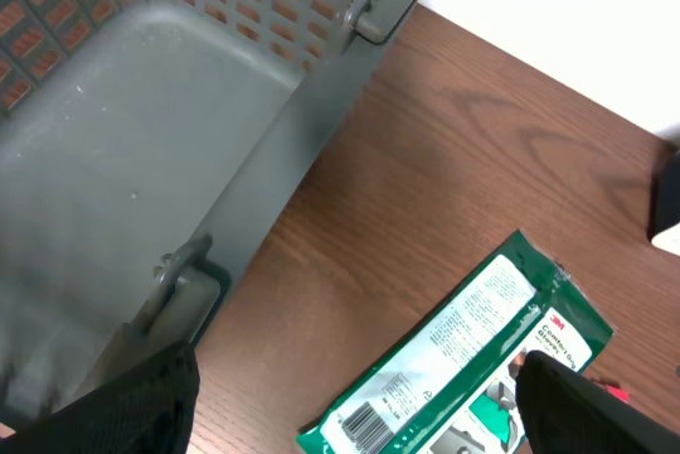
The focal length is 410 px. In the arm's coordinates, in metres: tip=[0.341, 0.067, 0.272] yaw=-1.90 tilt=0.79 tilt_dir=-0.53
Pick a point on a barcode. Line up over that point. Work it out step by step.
Barcode: pixel (367, 429)
Where the gripper would land: (286, 362)
Gap right in the picture: about 0.069 m
Gap up in the picture: about -0.054 m
Picture right, in the arm's axes = (cos(yaw), sin(yaw)) = (cos(-1.90), sin(-1.90)) = (-0.323, -0.946)
Picture up, in the arm's axes = (-sin(yaw), cos(yaw)) = (0.946, -0.323)
Move = gap right * picture right + gap up * picture up = 0.069 * (-0.323, -0.946) + (-0.054) * (0.946, -0.323) = (-0.073, -0.048) m
Target = tip + move = (0.341, 0.067) + (-0.073, -0.048) = (0.268, 0.019) m
Length of the move = sqrt((-0.073)^2 + (-0.048)^2) = 0.087 m
Lined up to begin with (within 0.02 m)? 0.087 >= 0.02, so no
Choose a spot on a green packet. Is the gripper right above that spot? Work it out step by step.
Green packet: pixel (431, 396)
Where the gripper would land: (286, 362)
Gap right in the picture: about 0.126 m
Gap up in the picture: about -0.028 m
Picture right, in the arm's axes = (cos(yaw), sin(yaw)) = (cos(-1.90), sin(-1.90)) = (-0.323, -0.946)
Picture up, in the arm's axes = (-sin(yaw), cos(yaw)) = (0.946, -0.323)
Move = gap right * picture right + gap up * picture up = 0.126 * (-0.323, -0.946) + (-0.028) * (0.946, -0.323) = (-0.067, -0.110) m
Target = tip + move = (0.341, 0.067) + (-0.067, -0.110) = (0.274, -0.043) m
Length of the move = sqrt((-0.067)^2 + (-0.110)^2) = 0.129 m
Lined up (within 0.02 m)? 0.129 >= 0.02, so no
